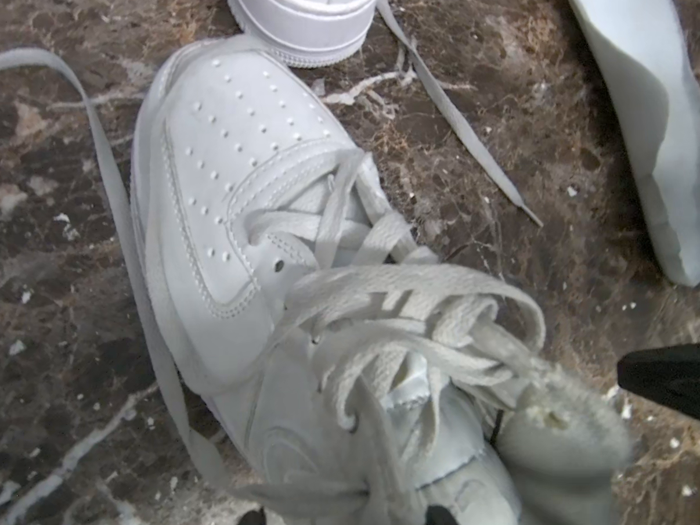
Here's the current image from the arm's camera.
You're looking through the wrist camera. How would you move to aim straight at the white shoe at (308, 7), in cm? No need to be exact. Format: JSON Positive means left and down.
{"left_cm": 1, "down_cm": -12}
What's the approach distance from the fingertips to the white shoe at (308, 7), in cm? No need to be exact. Format: JSON
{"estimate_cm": 15}
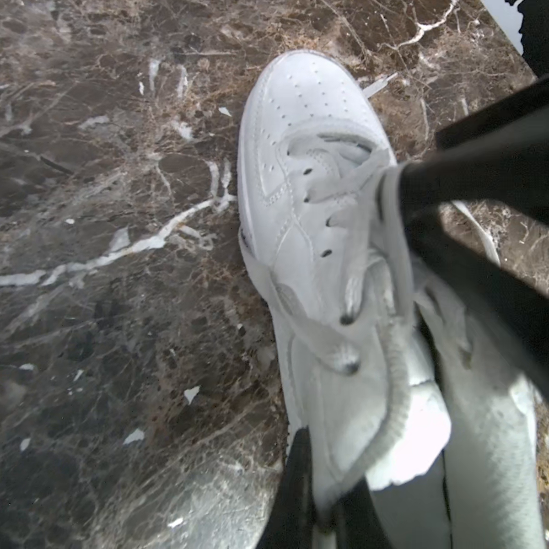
You're looking through the wrist camera. How would you move to aim straight at the white sneaker at (325, 252), in cm? No need to be exact. Format: JSON Use signs: + is left and down.
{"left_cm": 0, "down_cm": -5}
What's the approach distance from the fingertips to the white sneaker at (325, 252), in cm? No need to be exact. Format: JSON
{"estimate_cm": 3}
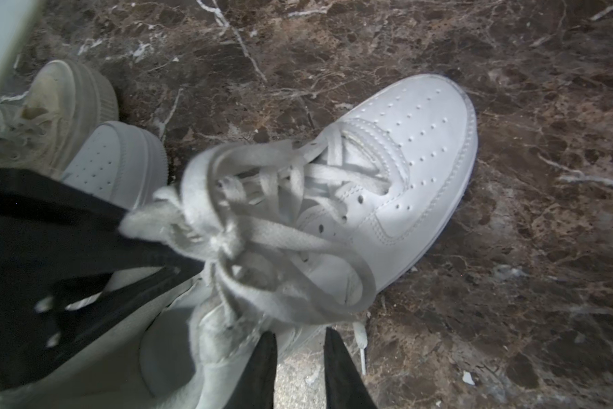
You're looking through the wrist camera. How would you move to aim straight at the shoe at (70, 101), in cm? No need to be exact. Format: JSON Use signs: + is left and down.
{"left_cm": 24, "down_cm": -8}
What's the approach distance from the fingertips to the shoe at (70, 101), in cm? No need to be exact. Format: JSON
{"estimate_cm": 20}
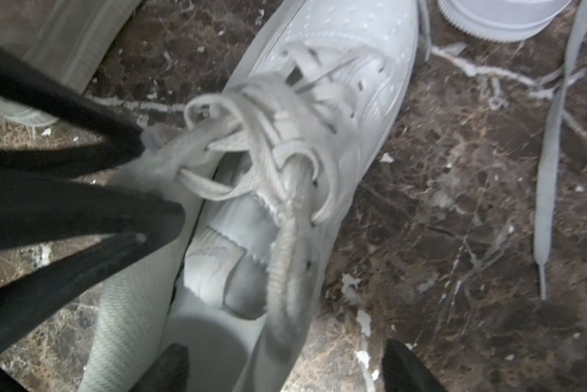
You're looking through the wrist camera. How would you move to aim straight at the shoe at (295, 128), in cm? No need to be exact. Format: JSON Use signs: + is left and down.
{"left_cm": 0, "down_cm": -6}
What's the approach distance from the fingertips to the shoe at (295, 128), in cm? No need to be exact. Format: JSON
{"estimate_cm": 4}
